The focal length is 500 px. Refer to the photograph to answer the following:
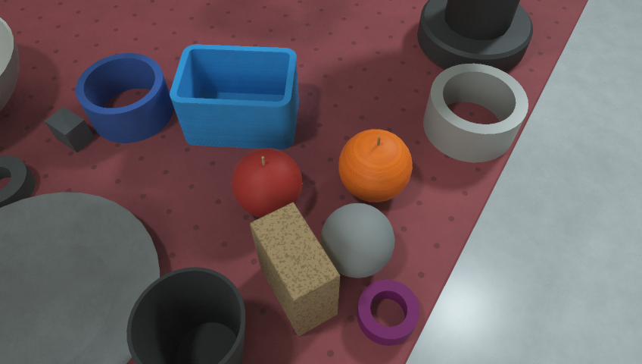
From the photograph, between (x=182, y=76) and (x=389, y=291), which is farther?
(x=182, y=76)

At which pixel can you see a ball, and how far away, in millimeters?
[357,240], 418 millimeters

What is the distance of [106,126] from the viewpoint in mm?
535

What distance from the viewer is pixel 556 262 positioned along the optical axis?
4.701 ft

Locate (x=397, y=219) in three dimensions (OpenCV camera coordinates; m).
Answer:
(0.077, 0.038, 0.501)

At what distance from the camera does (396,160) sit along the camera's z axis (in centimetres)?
46.6

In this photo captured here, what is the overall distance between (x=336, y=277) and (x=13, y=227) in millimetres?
328

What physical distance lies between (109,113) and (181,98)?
0.082 metres

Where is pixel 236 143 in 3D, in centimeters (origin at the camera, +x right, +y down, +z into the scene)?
(-9.2, -4.2, 54.8)

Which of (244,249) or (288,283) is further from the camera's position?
(244,249)

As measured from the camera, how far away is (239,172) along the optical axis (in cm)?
46.7

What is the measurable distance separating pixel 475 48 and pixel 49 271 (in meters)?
0.514

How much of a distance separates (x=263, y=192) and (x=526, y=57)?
395 millimetres

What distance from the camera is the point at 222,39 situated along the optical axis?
65.3 cm

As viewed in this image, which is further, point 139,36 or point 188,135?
point 139,36

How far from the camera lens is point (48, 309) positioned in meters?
0.446

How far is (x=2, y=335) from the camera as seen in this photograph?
0.434m

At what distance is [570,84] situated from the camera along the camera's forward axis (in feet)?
5.994
